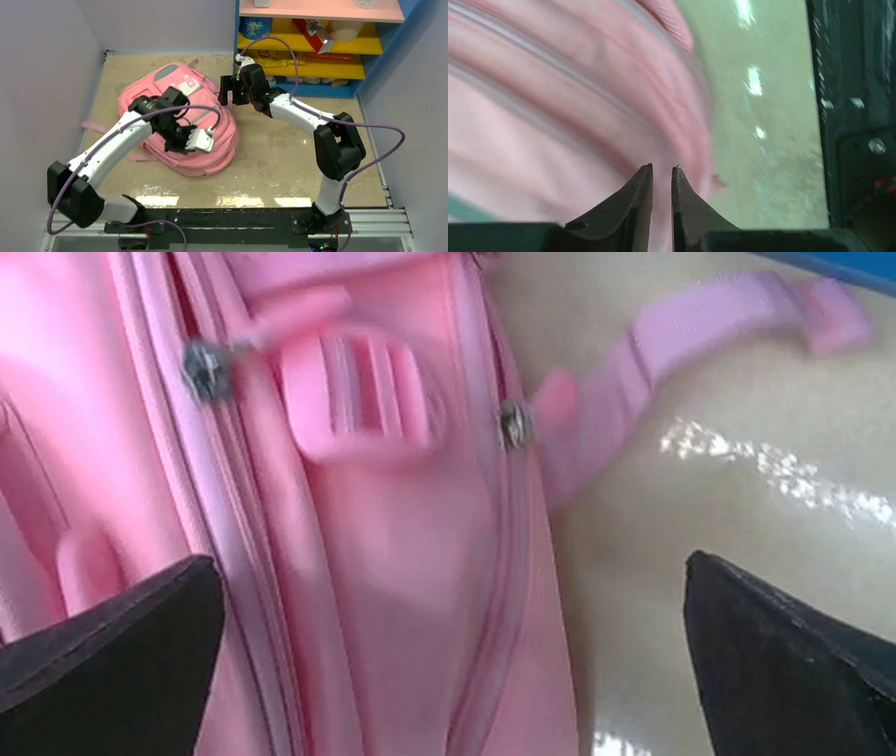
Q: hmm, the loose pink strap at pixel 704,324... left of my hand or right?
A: right
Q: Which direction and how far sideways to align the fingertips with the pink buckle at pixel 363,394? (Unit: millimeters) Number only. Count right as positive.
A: -18
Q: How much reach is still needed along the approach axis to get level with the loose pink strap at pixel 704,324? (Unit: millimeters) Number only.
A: 103
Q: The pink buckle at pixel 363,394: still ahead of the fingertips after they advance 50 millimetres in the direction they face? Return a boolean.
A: false
